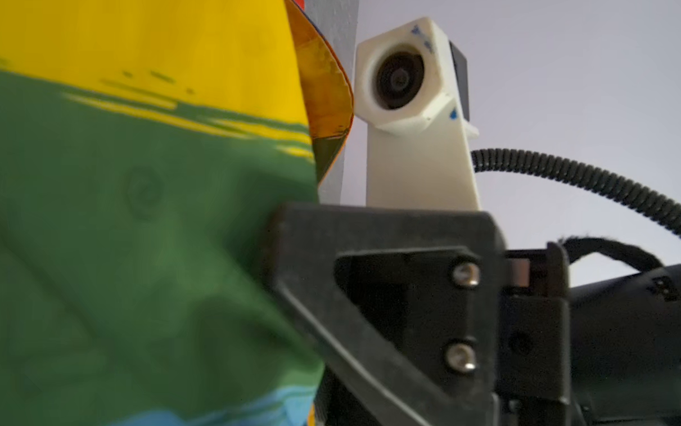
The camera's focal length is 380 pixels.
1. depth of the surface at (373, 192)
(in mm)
136
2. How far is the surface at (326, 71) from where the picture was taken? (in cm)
23.4
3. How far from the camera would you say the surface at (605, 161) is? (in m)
0.668
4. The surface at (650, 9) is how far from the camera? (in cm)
67.7
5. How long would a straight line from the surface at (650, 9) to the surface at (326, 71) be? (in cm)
68.8
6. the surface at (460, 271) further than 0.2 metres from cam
no
